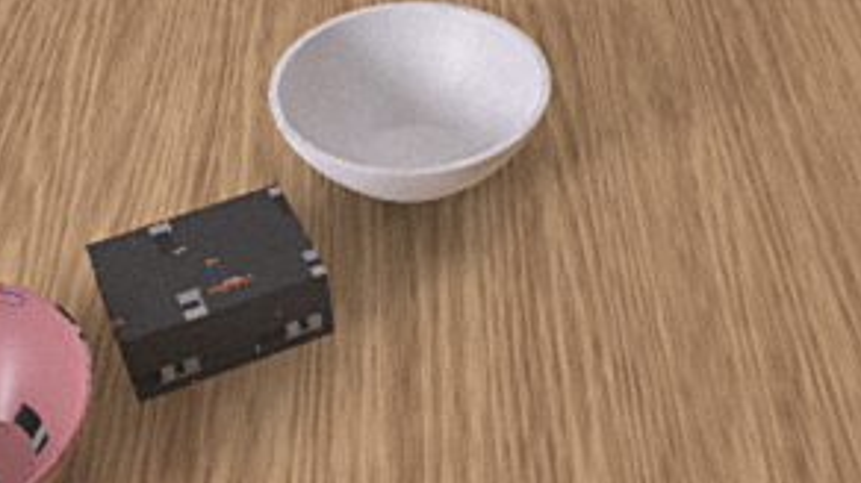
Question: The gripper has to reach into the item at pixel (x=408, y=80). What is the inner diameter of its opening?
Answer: 5.4 in

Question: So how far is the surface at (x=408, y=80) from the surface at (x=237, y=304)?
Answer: 7.9 in

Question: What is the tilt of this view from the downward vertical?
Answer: 45°

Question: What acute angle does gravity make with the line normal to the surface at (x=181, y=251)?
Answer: 0°

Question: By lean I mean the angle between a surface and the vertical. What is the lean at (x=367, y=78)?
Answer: 40°

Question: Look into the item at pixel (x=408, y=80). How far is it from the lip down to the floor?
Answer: 2.1 in

